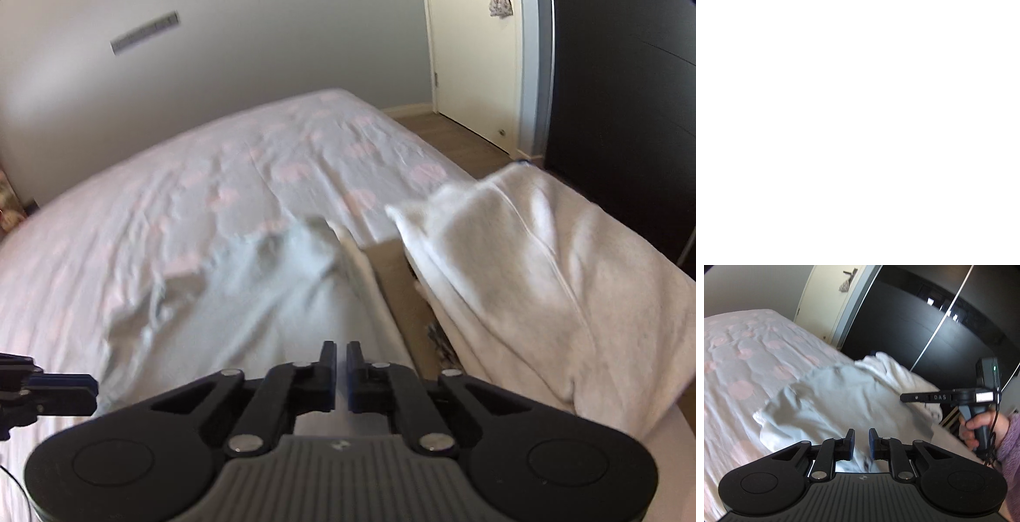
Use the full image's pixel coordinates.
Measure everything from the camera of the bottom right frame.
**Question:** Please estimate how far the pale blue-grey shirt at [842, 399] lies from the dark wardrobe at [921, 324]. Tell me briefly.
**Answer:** ~1.32m

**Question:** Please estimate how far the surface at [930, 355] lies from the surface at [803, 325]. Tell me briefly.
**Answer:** ~1.77m

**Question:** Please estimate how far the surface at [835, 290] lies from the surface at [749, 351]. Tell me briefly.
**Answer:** ~1.54m

